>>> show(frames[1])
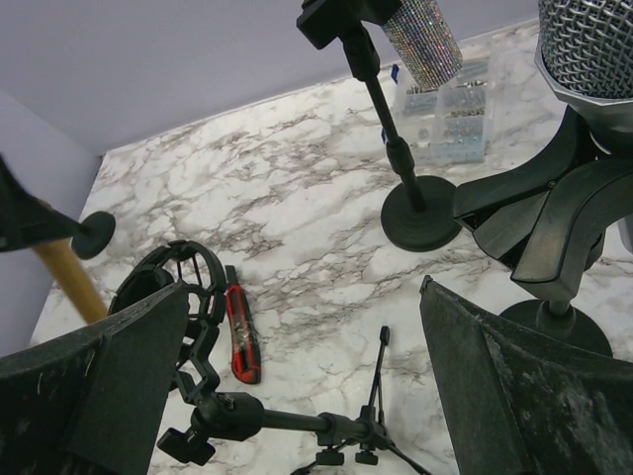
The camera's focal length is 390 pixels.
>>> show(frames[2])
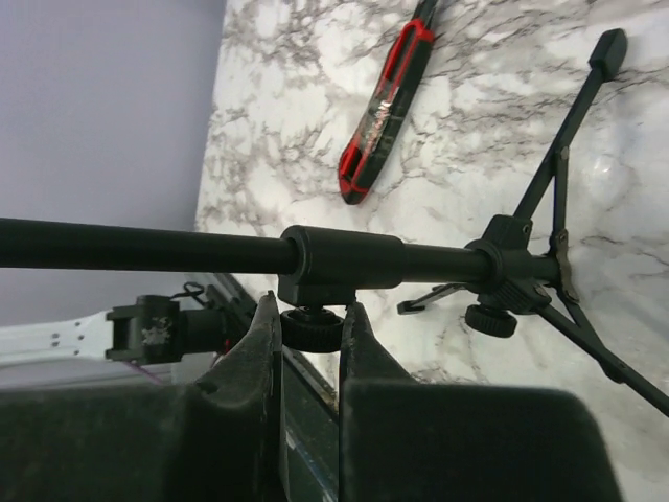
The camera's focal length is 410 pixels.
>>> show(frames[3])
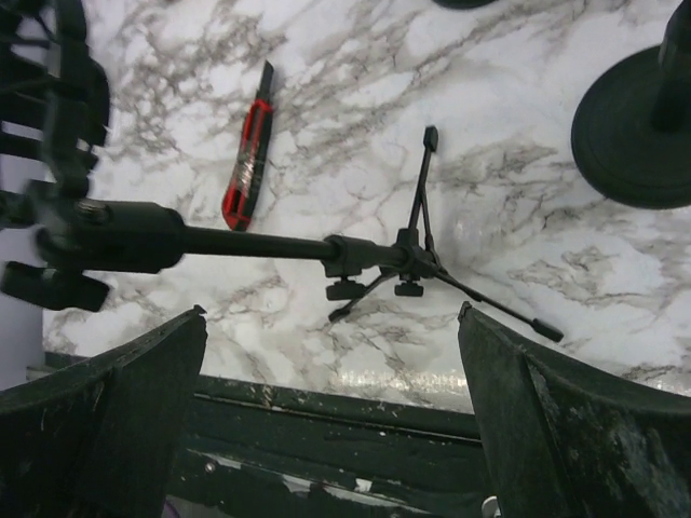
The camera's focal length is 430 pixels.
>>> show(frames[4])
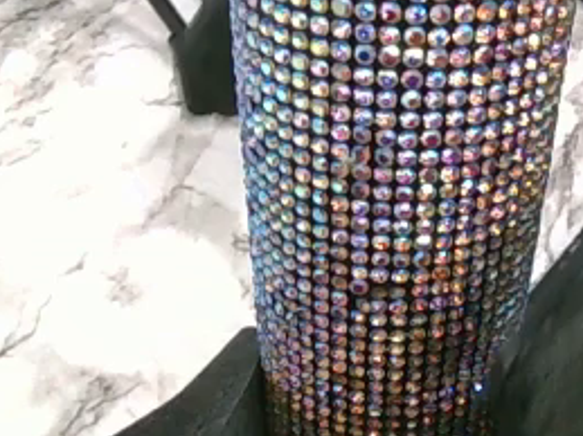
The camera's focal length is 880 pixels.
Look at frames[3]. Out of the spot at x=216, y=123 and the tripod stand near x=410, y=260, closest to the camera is the tripod stand near x=410, y=260.
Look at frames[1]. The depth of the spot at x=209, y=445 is 18.7 cm.
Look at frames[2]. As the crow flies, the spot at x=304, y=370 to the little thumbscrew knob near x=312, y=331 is 2.8 cm.
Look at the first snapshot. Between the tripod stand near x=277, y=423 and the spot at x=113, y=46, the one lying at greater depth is the spot at x=113, y=46.
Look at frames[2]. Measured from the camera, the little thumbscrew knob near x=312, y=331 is 11.3 cm away.
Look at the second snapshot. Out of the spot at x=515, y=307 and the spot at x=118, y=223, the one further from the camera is the spot at x=118, y=223.
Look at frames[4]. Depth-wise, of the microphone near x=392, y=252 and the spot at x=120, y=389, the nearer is the microphone near x=392, y=252.
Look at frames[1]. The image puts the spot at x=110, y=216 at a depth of 80.5 cm.
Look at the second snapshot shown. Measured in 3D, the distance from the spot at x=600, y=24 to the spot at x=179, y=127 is 68.9 cm.
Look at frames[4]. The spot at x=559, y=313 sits 8.1 cm from the camera.
